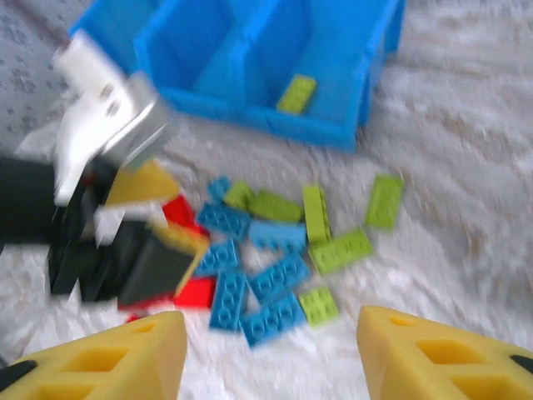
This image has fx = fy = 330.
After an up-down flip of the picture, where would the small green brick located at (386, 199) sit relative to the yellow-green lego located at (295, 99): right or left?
right
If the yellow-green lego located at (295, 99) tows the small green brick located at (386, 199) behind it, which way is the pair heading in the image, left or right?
left
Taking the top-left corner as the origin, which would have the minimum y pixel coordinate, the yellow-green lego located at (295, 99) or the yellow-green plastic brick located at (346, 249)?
the yellow-green lego
